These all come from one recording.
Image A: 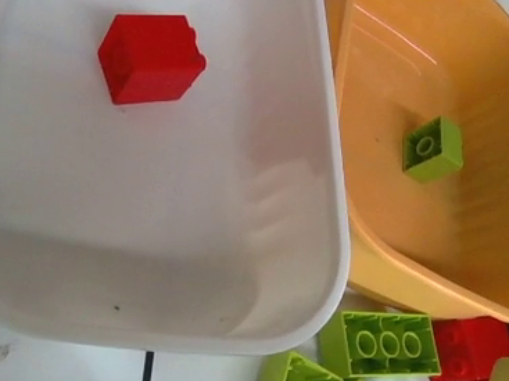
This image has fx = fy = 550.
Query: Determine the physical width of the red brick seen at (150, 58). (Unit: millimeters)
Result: 53 millimeters
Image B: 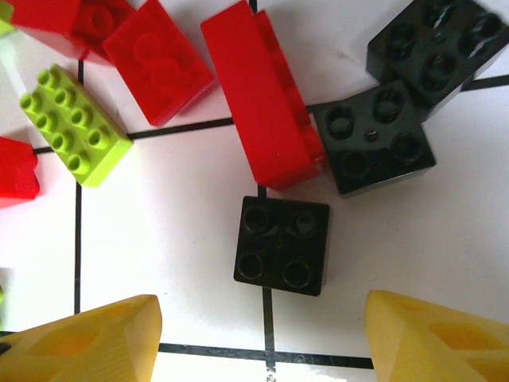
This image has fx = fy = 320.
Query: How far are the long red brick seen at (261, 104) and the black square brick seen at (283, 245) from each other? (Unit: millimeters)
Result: 49 millimeters
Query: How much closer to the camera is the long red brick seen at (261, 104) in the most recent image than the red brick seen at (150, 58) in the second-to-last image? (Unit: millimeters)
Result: 151 millimeters
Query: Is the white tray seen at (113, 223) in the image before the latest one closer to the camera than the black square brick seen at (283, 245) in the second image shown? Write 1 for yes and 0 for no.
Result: 0
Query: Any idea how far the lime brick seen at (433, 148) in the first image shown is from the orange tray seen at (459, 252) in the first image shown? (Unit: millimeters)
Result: 69 millimeters
